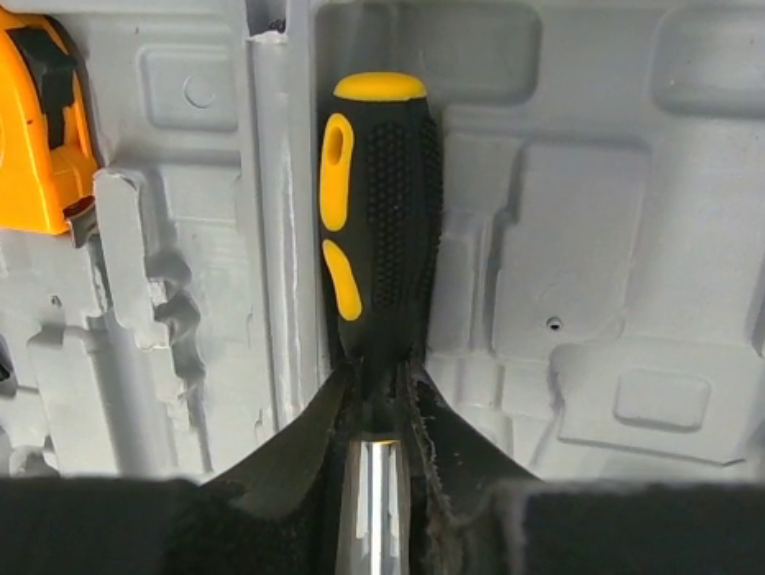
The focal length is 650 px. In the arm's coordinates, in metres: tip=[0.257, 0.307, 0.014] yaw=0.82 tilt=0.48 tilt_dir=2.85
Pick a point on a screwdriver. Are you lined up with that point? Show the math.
Screwdriver: at (380, 155)
Going straight down, the gripper lands at: (380, 370)
Gap right in the image ≈ 0.002 m
Gap up in the image ≈ 0.052 m
Image right, in the arm's axes = (cos(yaw), sin(yaw)) = (cos(0.82), sin(0.82)) = (0.682, 0.731)
Image up, in the arm's axes = (-sin(yaw), cos(yaw)) = (-0.731, 0.682)
Move = gap right * image right + gap up * image up = 0.002 * (0.682, 0.731) + 0.052 * (-0.731, 0.682) = (-0.037, 0.037) m
Goal = tip + move = (0.257, 0.307) + (-0.037, 0.037) = (0.220, 0.344) m
Distance to move = sqrt((-0.037)^2 + 0.037^2) = 0.052 m
Lined up (within 0.02 m)? 0.052 >= 0.02, so no
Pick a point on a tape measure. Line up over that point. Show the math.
Tape measure: at (10, 142)
Going straight down, the gripper lands at: (380, 370)
Gap right in the image ≈ -0.080 m
Gap up in the image ≈ 0.052 m
Image right, in the arm's axes = (cos(yaw), sin(yaw)) = (cos(0.82), sin(0.82)) = (0.682, 0.731)
Image up, in the arm's axes = (-sin(yaw), cos(yaw)) = (-0.731, 0.682)
Move = gap right * image right + gap up * image up = -0.080 * (0.682, 0.731) + 0.052 * (-0.731, 0.682) = (-0.093, -0.023) m
Goal = tip + move = (0.257, 0.307) + (-0.093, -0.023) = (0.164, 0.284) m
Distance to move = sqrt((-0.093)^2 + (-0.023)^2) = 0.096 m
Lined up before the move (within 0.02 m)? 0.096 >= 0.02, so no
